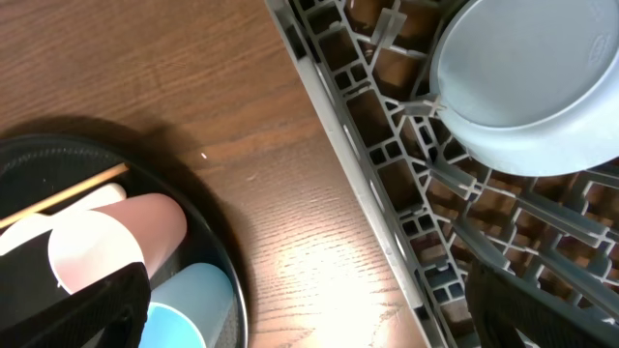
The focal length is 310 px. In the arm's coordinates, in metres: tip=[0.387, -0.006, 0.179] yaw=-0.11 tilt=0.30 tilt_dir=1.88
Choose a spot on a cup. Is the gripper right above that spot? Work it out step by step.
Cup: at (121, 233)
Spot straight below the gripper: (333, 178)
Error right in the picture: about -0.151 m
Error up in the picture: about -0.032 m
Picture right, in the arm's axes = (cos(yaw), sin(yaw)) = (cos(-0.11), sin(-0.11)) = (0.994, -0.110)
Picture up, in the arm's axes = (-sin(yaw), cos(yaw)) = (0.110, 0.994)
Move = error right * picture right + error up * picture up = -0.151 * (0.994, -0.110) + (-0.032) * (0.110, 0.994) = (-0.154, -0.015) m
Goal = tip + move = (0.387, -0.006) + (-0.154, -0.015) = (0.233, -0.021) m
Distance to move = sqrt((-0.154)^2 + (-0.015)^2) = 0.155 m
Lined up (within 0.02 m)? 0.155 >= 0.02, so no
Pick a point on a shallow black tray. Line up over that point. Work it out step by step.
Shallow black tray: at (48, 162)
Spot straight below the gripper: (333, 178)
Error right in the picture: about -0.283 m
Error up in the picture: about 0.008 m
Picture right, in the arm's axes = (cos(yaw), sin(yaw)) = (cos(-0.11), sin(-0.11)) = (0.994, -0.110)
Picture up, in the arm's axes = (-sin(yaw), cos(yaw)) = (0.110, 0.994)
Move = error right * picture right + error up * picture up = -0.283 * (0.994, -0.110) + 0.008 * (0.110, 0.994) = (-0.280, 0.039) m
Goal = tip + move = (0.387, -0.006) + (-0.280, 0.039) = (0.107, 0.033) m
Distance to move = sqrt((-0.280)^2 + 0.039^2) = 0.283 m
Already lined up (within 0.02 m)? 0.283 >= 0.02, so no
